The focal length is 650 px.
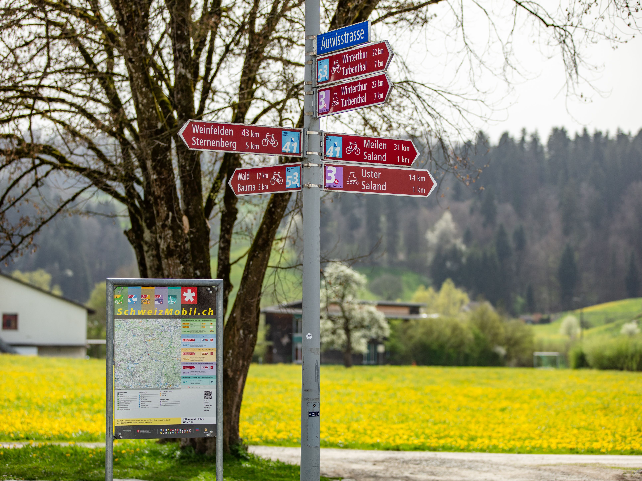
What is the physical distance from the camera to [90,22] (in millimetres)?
9278

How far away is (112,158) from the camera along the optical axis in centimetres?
1105

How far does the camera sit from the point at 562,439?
1555 centimetres

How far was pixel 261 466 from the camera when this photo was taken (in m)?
9.36

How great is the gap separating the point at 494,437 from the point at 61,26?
13304mm

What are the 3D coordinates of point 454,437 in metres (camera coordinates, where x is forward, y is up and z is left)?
(16.07, -4.88, -3.31)

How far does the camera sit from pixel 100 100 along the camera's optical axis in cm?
1055

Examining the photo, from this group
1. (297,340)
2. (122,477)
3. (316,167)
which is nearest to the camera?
(316,167)

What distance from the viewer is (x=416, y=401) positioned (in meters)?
25.9

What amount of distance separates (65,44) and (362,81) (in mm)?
6199

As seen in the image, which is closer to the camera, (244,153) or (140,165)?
(244,153)

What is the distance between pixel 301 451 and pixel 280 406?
53.8ft

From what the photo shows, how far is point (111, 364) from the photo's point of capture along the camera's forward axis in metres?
5.71

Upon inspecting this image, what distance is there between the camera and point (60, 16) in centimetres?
966

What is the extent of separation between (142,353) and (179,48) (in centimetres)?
516

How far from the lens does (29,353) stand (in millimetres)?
57884

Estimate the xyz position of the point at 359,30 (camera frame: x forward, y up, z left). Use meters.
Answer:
(5.63, 1.83, -0.33)

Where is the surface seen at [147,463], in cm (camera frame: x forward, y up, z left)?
(873, -303, 236)

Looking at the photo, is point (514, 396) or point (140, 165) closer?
point (140, 165)

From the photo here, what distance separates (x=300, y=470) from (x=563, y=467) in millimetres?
6555

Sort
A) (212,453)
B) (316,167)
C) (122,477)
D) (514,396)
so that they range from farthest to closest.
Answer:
1. (514,396)
2. (212,453)
3. (122,477)
4. (316,167)

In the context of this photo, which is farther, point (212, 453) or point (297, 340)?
point (297, 340)

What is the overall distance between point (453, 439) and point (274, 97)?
30.6 feet
